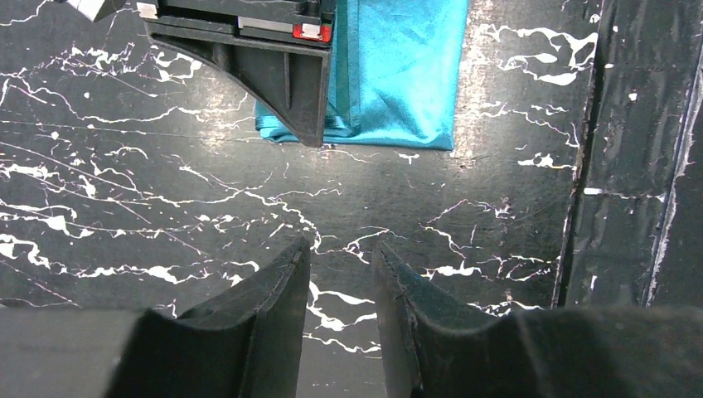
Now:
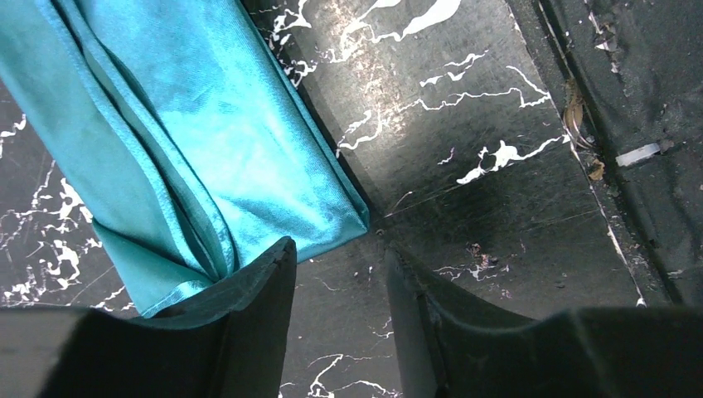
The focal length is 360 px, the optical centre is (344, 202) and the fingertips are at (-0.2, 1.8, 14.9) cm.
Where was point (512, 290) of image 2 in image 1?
[509, 229]
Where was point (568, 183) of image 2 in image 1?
[562, 188]
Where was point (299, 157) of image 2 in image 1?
[448, 90]
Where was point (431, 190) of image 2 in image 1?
[504, 158]
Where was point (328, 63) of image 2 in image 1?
[495, 66]
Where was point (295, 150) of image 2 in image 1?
[450, 85]
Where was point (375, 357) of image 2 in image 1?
[409, 239]
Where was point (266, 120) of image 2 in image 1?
[442, 59]
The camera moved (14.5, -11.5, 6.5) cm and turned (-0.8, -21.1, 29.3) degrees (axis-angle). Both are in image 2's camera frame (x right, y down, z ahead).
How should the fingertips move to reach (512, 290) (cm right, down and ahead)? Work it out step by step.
In image 1: (509, 229)
Lens distortion: small
Corrected for the turn = (509, 229) rotated by (0.8, 21.1, -29.3) degrees = (694, 82)
Disparity in y = 82 - 290 = -208 px
Pixels from centre = 82 - 202 = -120 px
Depth = (focal length * move down - pixels from centre * move ahead) / disparity = (360 * (-11.5) - (-120) * 6.5) / (-208) = (-4140 - (-780)) / (-208) = -3360 / (-208) = 16.2 cm
Right of the camera = (x - centre x) * depth / focal length = (512 - 344) * 16.2 / 360 = 7.6 cm
Down from the camera = (y - centre y) * depth / focal length = (290 - 202) * 16.2 / 360 = 4.0 cm
Offset = (right, down, depth) - fingertips = (7.6, 4.0, 16.2) - (-0.2, 1.8, 14.9) = (7.8, 2.2, 1.3) cm
Would the fingertips close on that exact spot? no
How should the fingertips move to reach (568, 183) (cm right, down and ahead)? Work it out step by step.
In image 1: (562, 188)
Lens distortion: small
Corrected for the turn = (562, 188) rotated by (0.8, 21.1, -29.3) degrees = (746, -9)
Disparity in y = -9 - 183 = -192 px
Pixels from centre = -9 - 202 = -211 px
Depth = (focal length * move down - pixels from centre * move ahead) / disparity = (360 * (-11.5) - (-211) * 6.5) / (-192) = (-4140 - (-1371.5)) / (-192) = -2768.5 / (-192) = 14.4 cm
Right of the camera = (x - centre x) * depth / focal length = (568 - 344) * 14.4 / 360 = 9.0 cm
Down from the camera = (y - centre y) * depth / focal length = (183 - 202) * 14.4 / 360 = -0.8 cm
Offset = (right, down, depth) - fingertips = (9.0, -0.8, 14.4) - (-0.2, 1.8, 14.9) = (9.2, -2.6, -0.5) cm
Would the fingertips close on that exact spot? no
